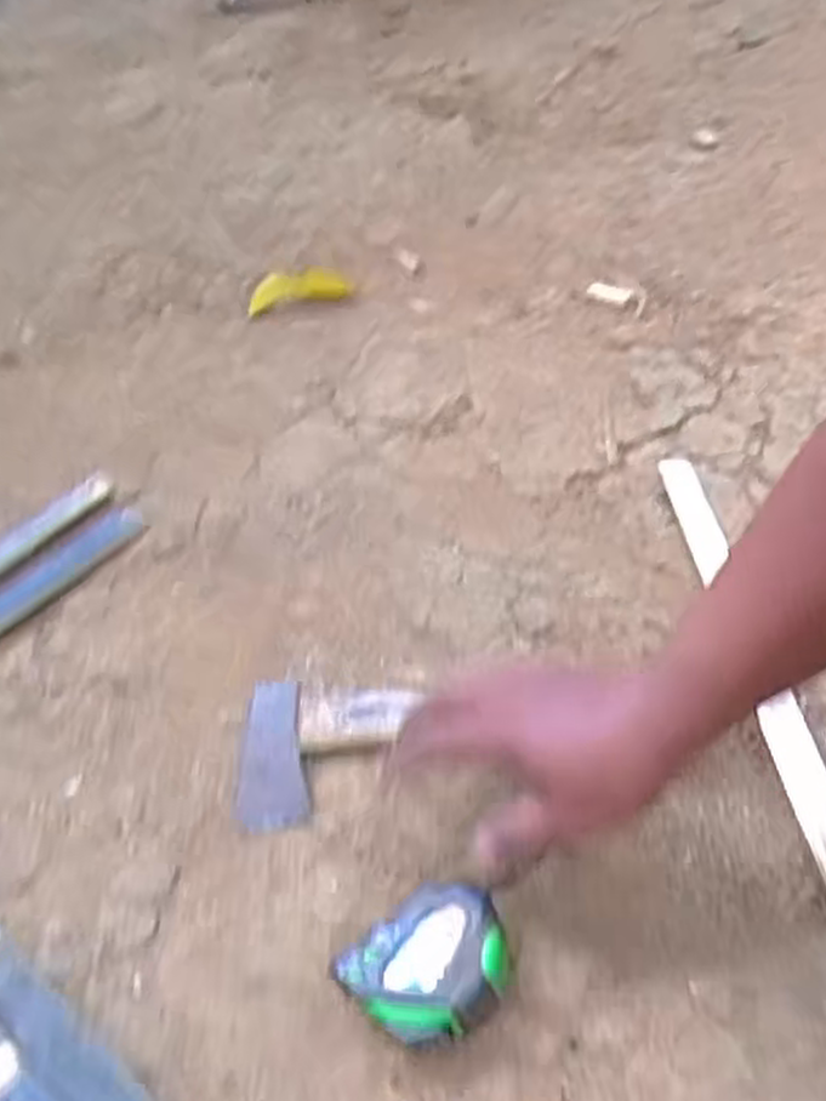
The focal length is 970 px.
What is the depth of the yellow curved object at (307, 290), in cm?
99.5
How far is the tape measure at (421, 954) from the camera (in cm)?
48.7
